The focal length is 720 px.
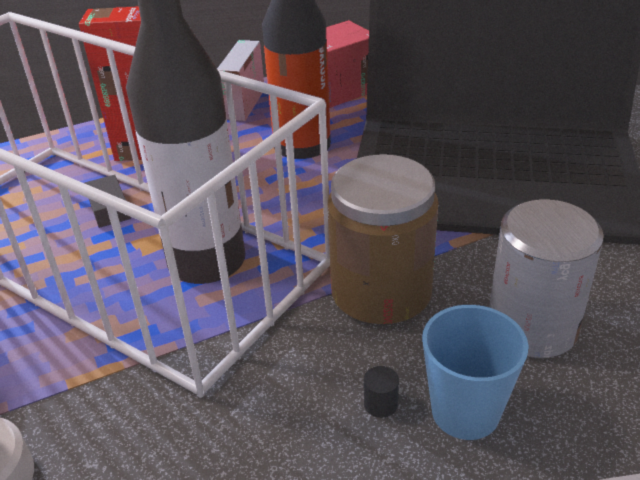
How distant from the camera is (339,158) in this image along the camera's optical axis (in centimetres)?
82.8

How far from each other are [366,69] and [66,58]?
1.772ft

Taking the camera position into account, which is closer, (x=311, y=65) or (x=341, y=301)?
(x=341, y=301)

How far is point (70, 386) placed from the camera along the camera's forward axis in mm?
579

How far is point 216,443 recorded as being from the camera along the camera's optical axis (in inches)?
20.95

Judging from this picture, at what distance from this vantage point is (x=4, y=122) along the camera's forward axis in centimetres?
79.1

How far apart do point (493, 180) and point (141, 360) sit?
0.403 meters

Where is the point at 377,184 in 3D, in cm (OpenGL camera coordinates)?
(4.5, 4.4, -57.0)

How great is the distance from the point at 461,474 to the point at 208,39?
2.920 ft

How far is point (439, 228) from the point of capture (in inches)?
28.02

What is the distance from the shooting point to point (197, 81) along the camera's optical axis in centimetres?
55.8

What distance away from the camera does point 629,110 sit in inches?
32.24

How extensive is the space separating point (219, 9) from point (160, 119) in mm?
660

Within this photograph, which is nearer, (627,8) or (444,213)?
(444,213)

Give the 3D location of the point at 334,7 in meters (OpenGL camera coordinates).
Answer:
(0.024, 0.381, -1.184)

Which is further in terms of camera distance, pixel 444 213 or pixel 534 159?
pixel 534 159

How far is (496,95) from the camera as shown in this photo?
83.8cm

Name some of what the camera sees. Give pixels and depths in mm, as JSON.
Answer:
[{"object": "box", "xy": [247, 67], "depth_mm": 891}, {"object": "cup", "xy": [472, 354], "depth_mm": 542}]
